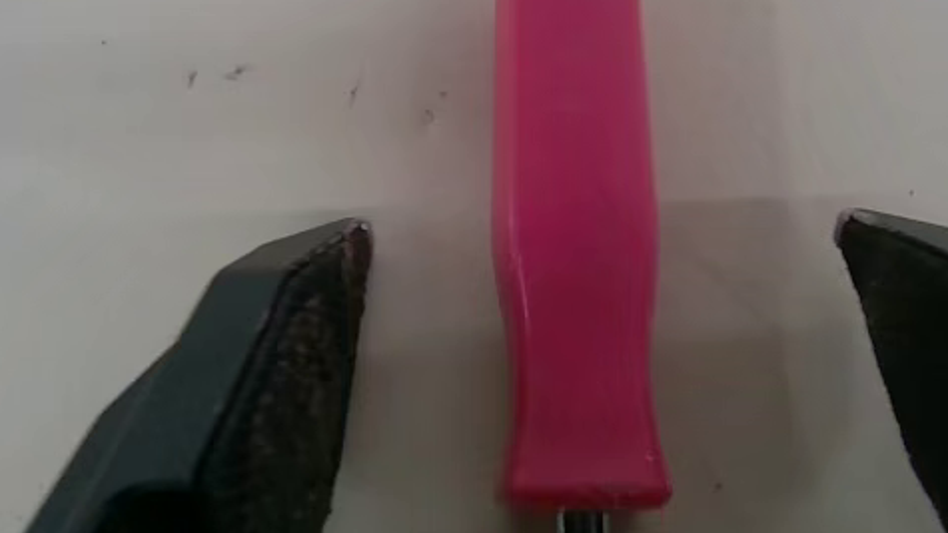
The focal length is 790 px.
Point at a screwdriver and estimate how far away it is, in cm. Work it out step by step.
Location: (575, 198)
Edges: (496, 259), (656, 253)
Span in the image = √((656 − 496)² + (259 − 253)²) = 160 px
Physical span ≈ 1.8 cm
Depth = focal length × physical span ÷ span in the image = 790 × 1.8 ÷ 160 = 8.9 cm
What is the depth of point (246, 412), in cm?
6.1
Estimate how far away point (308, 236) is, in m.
0.097
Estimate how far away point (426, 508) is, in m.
0.089
